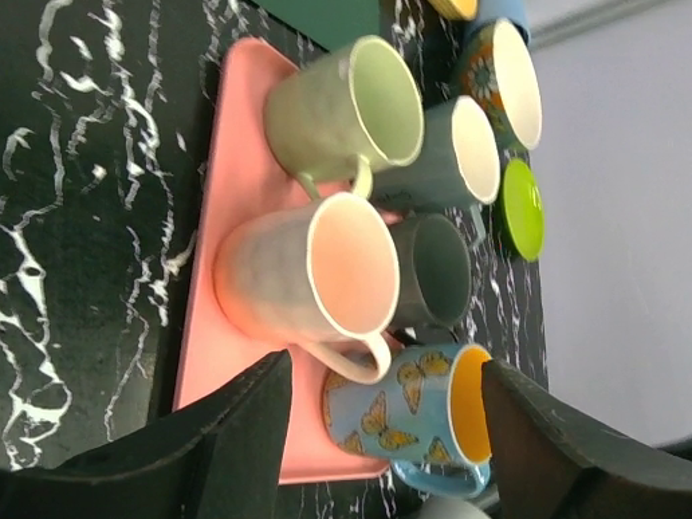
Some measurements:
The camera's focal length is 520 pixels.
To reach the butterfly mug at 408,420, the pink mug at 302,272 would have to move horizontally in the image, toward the right.
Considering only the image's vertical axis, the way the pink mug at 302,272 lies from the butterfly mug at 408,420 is up.
